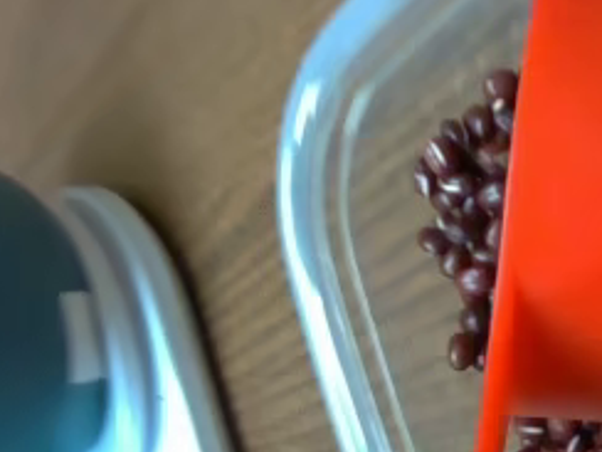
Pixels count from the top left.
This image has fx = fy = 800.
Point (23, 317) has a depth from the camera of 31.2 cm.
The straight-line distance between point (48, 369) and point (75, 423) is 2.8 cm.
In this image, the depth of point (48, 369) is roughly 31.6 cm.
